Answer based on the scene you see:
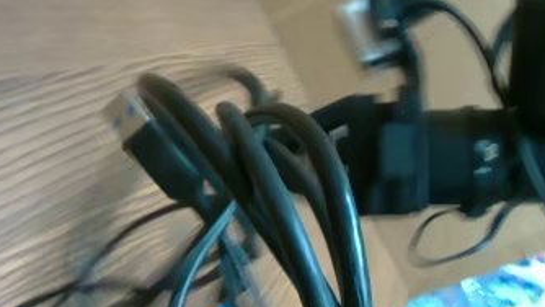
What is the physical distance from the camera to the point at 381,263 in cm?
96.6

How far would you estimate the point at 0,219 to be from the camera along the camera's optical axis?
392 millimetres

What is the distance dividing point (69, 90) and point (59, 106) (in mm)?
25

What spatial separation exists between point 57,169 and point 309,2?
0.630 metres

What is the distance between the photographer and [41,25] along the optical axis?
507 millimetres

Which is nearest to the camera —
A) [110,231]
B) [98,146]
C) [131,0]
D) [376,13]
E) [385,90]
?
[376,13]

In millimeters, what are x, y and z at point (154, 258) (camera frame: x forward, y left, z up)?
(492, 103, -95)

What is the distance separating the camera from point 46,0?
20.76 inches

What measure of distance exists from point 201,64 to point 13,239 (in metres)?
0.380

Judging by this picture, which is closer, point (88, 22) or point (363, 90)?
point (88, 22)

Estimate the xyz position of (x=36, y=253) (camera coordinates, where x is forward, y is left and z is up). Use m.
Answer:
(0.401, 0.164, -0.072)

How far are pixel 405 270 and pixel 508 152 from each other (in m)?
0.801

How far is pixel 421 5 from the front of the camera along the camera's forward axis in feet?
0.993

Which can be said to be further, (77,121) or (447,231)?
(447,231)

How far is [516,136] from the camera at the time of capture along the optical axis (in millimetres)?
272

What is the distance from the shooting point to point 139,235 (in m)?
0.490

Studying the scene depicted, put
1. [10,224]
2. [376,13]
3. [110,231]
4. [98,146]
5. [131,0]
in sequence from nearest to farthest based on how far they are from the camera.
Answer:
[376,13], [10,224], [110,231], [98,146], [131,0]

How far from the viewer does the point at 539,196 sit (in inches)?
10.88

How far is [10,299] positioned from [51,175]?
106 mm

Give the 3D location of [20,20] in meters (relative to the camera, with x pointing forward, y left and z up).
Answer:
(0.490, 0.209, 0.111)

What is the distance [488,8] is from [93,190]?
2.275 ft

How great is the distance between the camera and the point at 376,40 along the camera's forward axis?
11.81 inches

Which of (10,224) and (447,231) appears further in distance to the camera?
(447,231)
